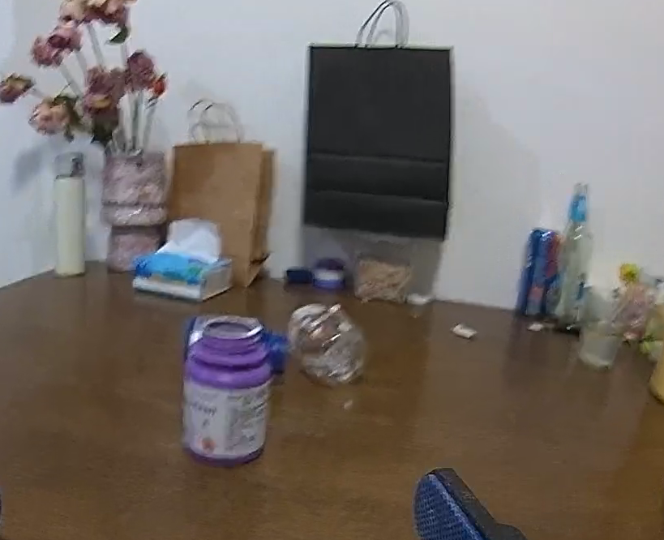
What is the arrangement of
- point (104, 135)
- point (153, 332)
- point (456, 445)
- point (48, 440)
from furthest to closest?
point (104, 135)
point (153, 332)
point (456, 445)
point (48, 440)

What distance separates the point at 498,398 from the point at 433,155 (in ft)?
1.389

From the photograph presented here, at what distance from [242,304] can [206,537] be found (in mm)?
527

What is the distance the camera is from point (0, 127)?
3.250ft

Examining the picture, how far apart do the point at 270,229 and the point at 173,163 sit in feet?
0.767

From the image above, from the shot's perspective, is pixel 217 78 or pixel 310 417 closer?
pixel 310 417

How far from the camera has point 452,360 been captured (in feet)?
2.060

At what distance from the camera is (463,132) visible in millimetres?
908

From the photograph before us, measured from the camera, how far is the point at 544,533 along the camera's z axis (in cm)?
29.8

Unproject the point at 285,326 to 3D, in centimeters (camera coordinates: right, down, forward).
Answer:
(-6.4, 7.8, 69.0)

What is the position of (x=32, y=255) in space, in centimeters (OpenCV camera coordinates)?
(-71.5, -5.0, 104.8)

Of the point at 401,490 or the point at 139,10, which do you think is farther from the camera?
the point at 139,10

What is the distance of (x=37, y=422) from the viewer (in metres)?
0.349

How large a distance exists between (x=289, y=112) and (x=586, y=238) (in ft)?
2.036

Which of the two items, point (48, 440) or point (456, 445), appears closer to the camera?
point (48, 440)

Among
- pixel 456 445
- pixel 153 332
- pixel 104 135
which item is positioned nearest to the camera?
pixel 456 445

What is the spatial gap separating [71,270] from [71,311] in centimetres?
23.9

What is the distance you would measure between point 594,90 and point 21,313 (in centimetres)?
109.8

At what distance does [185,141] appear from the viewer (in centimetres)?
96.2

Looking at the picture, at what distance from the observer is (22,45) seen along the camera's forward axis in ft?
3.104

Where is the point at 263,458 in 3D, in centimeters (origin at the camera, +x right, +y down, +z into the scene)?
(-4.9, 14.4, 36.1)

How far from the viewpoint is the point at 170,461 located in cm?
33.4

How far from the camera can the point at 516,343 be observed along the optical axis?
0.740m
